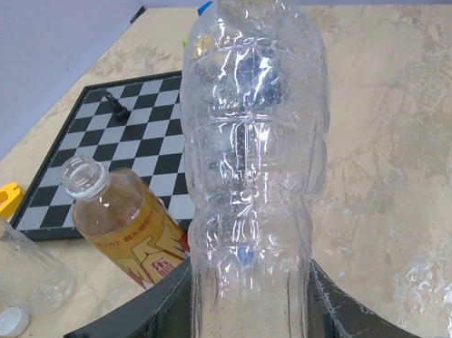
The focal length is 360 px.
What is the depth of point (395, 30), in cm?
57.6
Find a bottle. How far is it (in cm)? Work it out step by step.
Location: (118, 215)
Opposite edges: (89, 241), (149, 190)
Span in pixels = √((149 − 89)² + (241 − 190)²) = 79 px
Real span ≈ 5.9 cm
Depth = focal length × real span ÷ span in pixels = 360 × 5.9 ÷ 79 = 26.9 cm
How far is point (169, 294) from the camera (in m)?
0.103
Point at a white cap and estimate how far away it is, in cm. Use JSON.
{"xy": [12, 323], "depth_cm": 38.4}
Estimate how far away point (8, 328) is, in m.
0.381
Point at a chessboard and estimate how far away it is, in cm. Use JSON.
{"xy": [144, 142], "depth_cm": 50.1}
